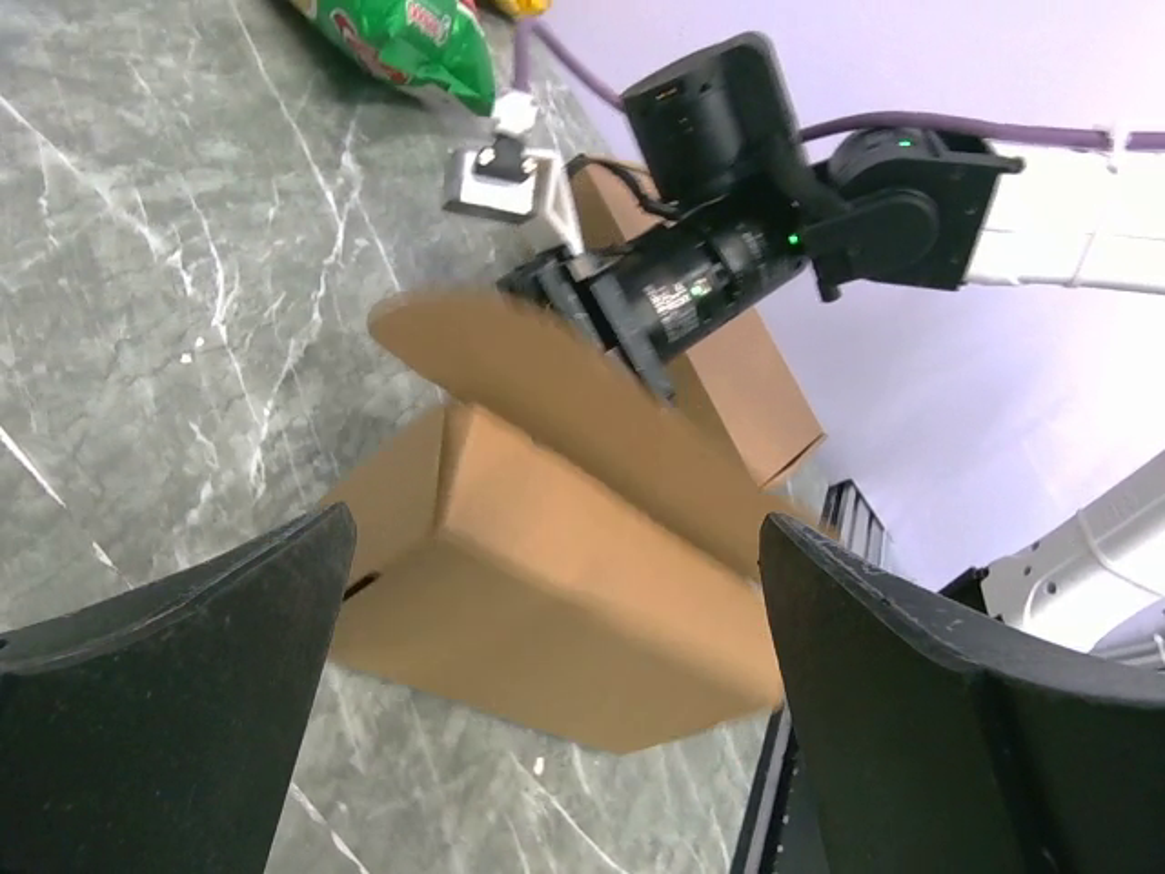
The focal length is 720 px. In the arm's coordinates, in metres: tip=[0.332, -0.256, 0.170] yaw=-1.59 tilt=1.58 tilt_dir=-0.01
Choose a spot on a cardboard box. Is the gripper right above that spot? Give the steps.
Cardboard box: at (738, 390)
Spot straight below the gripper: (234, 710)
Offset right in the picture ≈ 0.248 m
Offset up in the picture ≈ 0.275 m
Picture right, in the arm's axes = (cos(yaw), sin(yaw)) = (cos(-1.59), sin(-1.59)) = (-0.019, -1.000)
Picture up, in the arm's axes = (-sin(yaw), cos(yaw)) = (1.000, -0.019)
Move = offset right · picture right + offset up · picture up = 0.248 · (-0.019, -1.000) + 0.275 · (1.000, -0.019) = (0.270, -0.253) m
New position = tip + move = (0.332, -0.256) + (0.270, -0.253) = (0.602, -0.509) m
Length of the move = √(0.270² + (-0.253)²) = 0.370 m
Lined up (within 0.02 m)? 0.370 ≥ 0.02, so no
